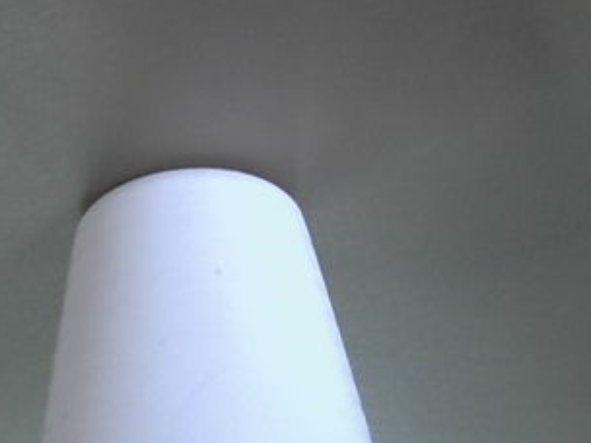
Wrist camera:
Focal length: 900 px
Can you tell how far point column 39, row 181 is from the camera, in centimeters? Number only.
20.8

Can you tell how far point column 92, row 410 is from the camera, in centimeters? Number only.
17.4

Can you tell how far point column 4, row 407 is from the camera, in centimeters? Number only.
33.3

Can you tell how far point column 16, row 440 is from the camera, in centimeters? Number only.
36.8

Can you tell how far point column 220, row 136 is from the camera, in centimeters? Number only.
20.3

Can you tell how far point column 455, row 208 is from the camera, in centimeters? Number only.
24.4

